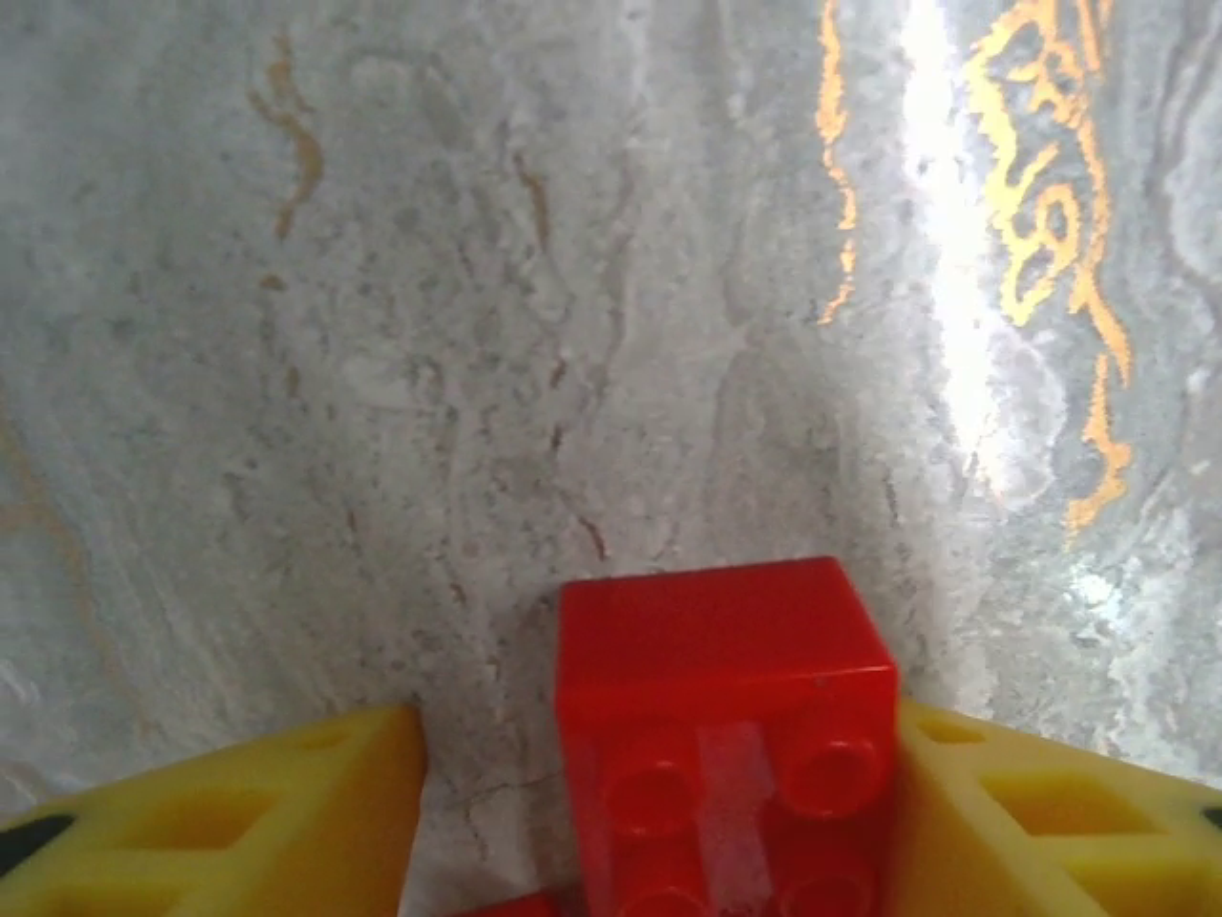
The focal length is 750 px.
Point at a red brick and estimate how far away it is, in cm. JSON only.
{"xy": [728, 669], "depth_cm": 6.8}
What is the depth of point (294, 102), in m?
0.064
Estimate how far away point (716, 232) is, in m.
0.070
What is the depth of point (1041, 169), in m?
0.068
